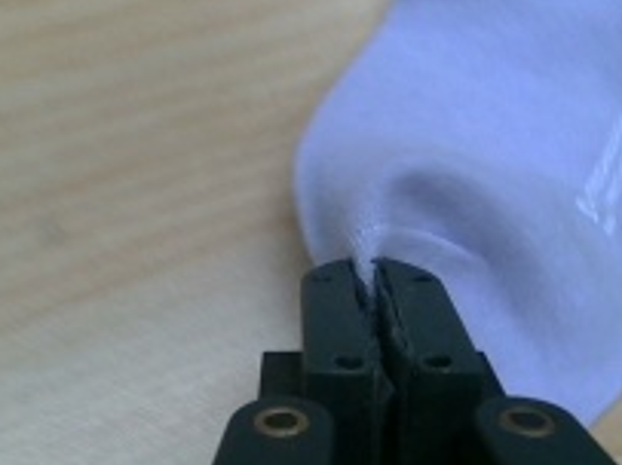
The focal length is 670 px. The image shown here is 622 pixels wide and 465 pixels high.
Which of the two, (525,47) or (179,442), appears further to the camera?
(525,47)

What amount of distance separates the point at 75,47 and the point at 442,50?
8.1 centimetres

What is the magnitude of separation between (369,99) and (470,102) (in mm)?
21

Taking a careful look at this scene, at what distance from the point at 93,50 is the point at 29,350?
0.225ft

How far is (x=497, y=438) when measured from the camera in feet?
0.223

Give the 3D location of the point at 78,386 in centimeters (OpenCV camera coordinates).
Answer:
(-4.1, 2.8, 11.5)

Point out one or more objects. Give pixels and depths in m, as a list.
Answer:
- sock [549, 108]: 0.142 m

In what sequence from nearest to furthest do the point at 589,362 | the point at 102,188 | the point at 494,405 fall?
1. the point at 494,405
2. the point at 589,362
3. the point at 102,188

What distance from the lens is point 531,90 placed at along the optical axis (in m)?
0.144

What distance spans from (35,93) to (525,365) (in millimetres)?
111

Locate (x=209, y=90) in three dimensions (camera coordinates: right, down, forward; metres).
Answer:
(-0.022, -0.031, 0.147)

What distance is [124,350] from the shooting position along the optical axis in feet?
0.391

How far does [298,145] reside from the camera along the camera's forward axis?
0.468ft

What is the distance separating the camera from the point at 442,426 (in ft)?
0.246

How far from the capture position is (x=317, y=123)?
0.469 feet

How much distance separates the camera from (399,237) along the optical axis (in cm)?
11.3

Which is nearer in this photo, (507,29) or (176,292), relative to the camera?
(176,292)

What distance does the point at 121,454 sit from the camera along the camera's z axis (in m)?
0.111
